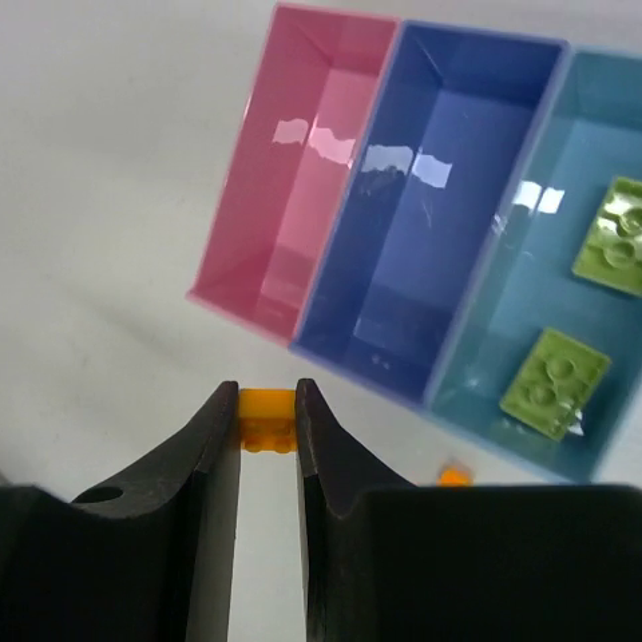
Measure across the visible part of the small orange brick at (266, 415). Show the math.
Actual size ≈ 1.6 cm
Edges: (266, 389), (266, 451)
Size in pixels = 451 - 389 = 62 px
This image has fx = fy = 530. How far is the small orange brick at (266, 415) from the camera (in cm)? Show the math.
Distance = focal length * actual size / size in pixels = 530 * 1.6 / 62 = 13.7 cm
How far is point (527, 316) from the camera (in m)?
0.280
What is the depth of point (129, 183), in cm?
42.9
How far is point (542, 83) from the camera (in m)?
0.252
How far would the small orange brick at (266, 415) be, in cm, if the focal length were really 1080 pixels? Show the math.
Distance = focal length * actual size / size in pixels = 1080 * 1.6 / 62 = 27.9 cm
